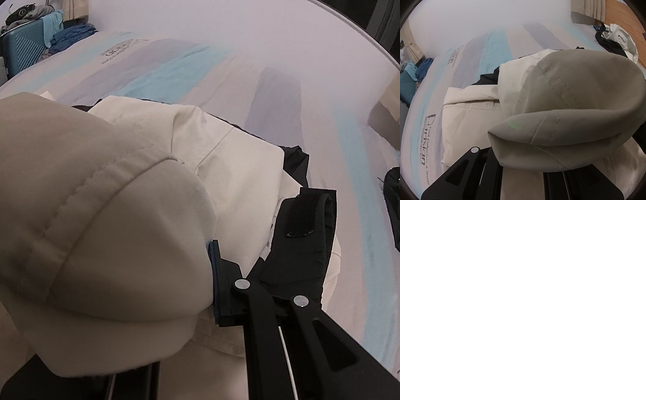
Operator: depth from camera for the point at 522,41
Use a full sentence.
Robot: The camera depth at the point at 522,41 is 42.0 cm.
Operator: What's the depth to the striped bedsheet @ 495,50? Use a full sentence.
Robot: The striped bedsheet @ 495,50 sits 40.2 cm from the camera.
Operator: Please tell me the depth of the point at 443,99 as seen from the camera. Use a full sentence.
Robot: The range from the camera to the point at 443,99 is 27.3 cm.
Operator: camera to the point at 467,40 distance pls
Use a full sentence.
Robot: The distance between the camera and the point at 467,40 comes out to 58.1 cm.
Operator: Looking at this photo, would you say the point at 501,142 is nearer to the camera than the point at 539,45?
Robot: yes
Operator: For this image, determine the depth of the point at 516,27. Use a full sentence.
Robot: The point at 516,27 has a depth from the camera of 57.1 cm.
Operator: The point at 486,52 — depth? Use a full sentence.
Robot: The range from the camera to the point at 486,52 is 41.0 cm.
